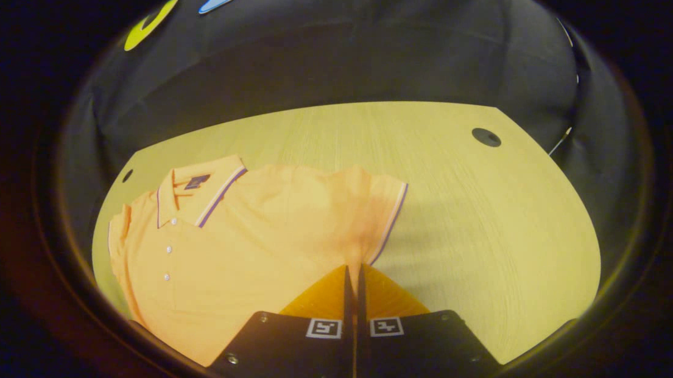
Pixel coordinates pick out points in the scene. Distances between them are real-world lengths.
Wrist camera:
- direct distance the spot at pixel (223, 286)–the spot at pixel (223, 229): 7.4 cm.
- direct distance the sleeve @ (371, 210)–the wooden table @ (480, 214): 11.3 cm.
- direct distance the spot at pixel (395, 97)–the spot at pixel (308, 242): 36.3 cm.
